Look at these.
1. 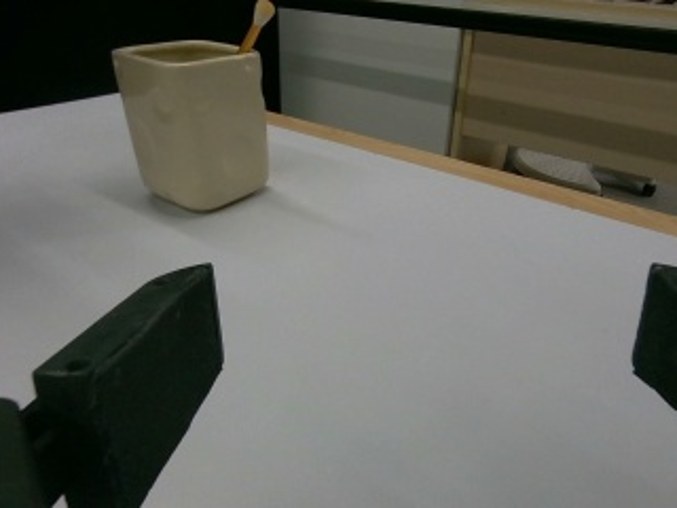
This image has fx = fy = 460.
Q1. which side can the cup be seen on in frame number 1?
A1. Left

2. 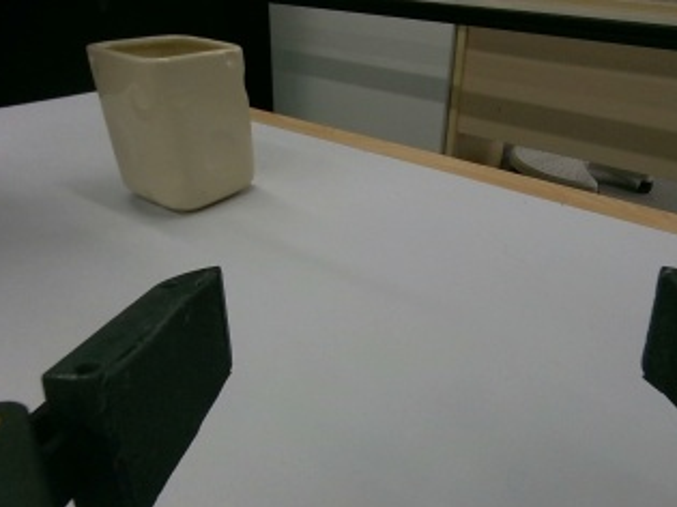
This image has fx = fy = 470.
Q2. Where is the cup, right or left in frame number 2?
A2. Left

